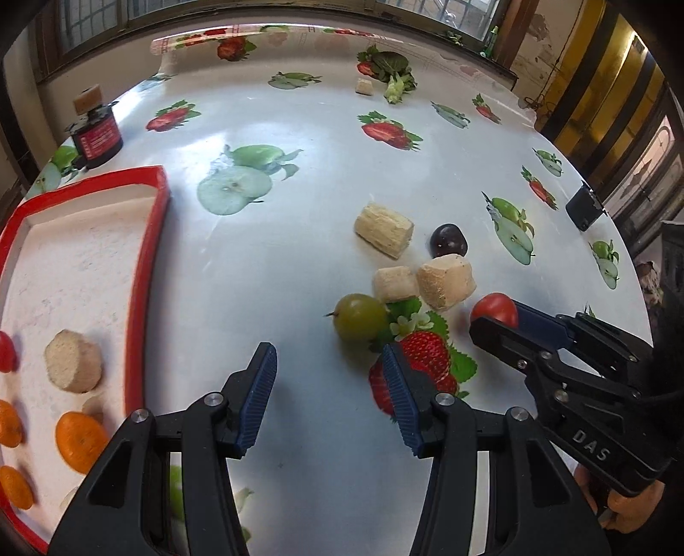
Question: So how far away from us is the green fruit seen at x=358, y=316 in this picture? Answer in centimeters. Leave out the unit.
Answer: 13.0

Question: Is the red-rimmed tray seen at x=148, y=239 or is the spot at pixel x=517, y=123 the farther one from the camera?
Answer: spot at pixel x=517, y=123

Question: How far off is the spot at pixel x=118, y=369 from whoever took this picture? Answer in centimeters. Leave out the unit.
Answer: 11.0

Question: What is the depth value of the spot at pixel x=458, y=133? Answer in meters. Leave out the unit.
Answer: 0.312

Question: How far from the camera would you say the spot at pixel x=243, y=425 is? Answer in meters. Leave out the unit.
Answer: 0.068

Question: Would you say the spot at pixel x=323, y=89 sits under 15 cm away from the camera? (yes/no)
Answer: No.

